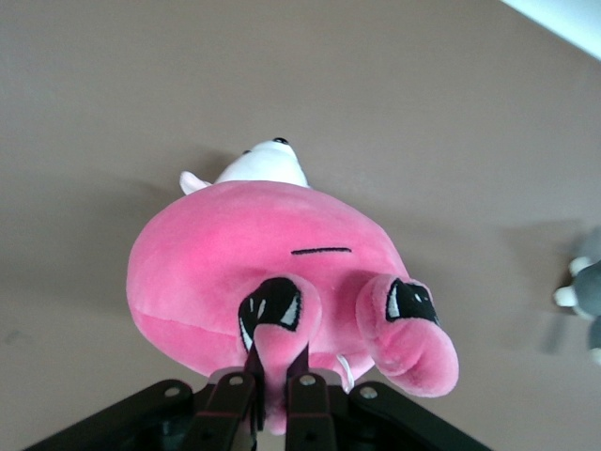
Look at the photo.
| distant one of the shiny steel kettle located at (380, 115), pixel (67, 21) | Shiny steel kettle not found. |
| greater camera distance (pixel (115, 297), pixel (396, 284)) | Pixel (115, 297). |
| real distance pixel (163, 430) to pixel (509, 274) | 72.3 centimetres. |
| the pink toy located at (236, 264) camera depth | 17.4 centimetres. |
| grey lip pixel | Not in frame. |
